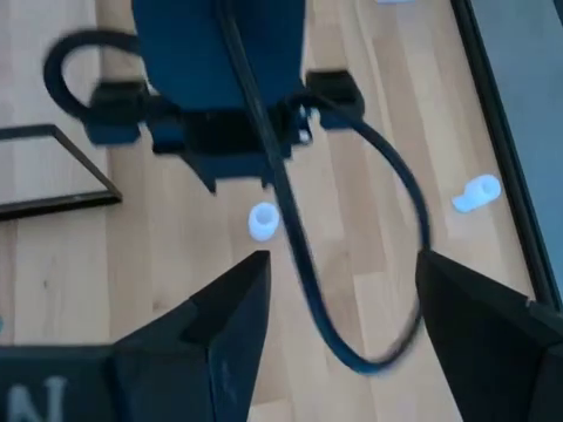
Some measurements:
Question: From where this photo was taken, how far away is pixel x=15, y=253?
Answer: 43.4 cm

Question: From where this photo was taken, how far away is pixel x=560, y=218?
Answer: 149.9 cm

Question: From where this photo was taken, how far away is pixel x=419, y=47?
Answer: 56.4 cm

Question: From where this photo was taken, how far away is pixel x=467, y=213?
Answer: 50.2 cm

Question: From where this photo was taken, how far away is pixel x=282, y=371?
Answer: 43.1 cm

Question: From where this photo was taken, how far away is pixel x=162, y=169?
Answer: 47.6 cm

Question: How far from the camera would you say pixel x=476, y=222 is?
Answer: 50.1 cm

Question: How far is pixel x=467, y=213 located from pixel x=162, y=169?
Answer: 40.5 cm

